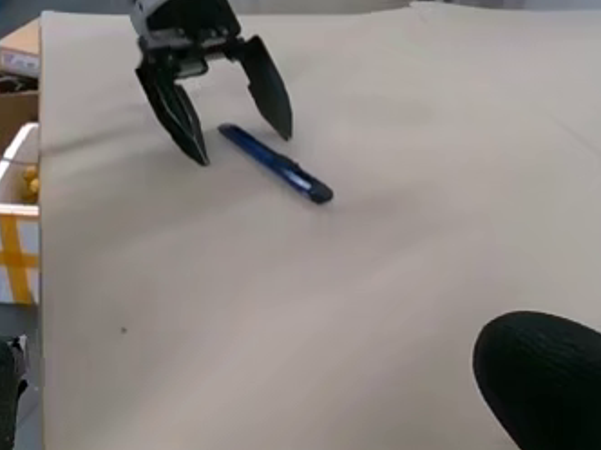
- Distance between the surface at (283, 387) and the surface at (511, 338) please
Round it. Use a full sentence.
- The surface at (283, 387) and the surface at (511, 338) are 21cm apart.
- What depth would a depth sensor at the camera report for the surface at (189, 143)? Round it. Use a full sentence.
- The surface at (189, 143) lies at roughly 44cm from the camera.
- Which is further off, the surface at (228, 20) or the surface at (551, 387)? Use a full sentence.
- Out of the surface at (228, 20) and the surface at (551, 387), the one further from the camera is the surface at (228, 20).
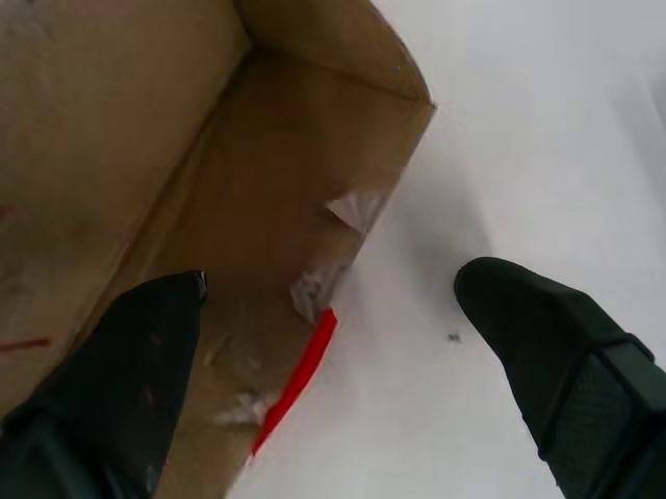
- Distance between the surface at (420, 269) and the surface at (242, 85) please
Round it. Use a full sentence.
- The surface at (420, 269) and the surface at (242, 85) are 7cm apart.
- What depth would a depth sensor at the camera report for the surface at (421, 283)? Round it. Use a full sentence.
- The surface at (421, 283) lies at roughly 11cm from the camera.
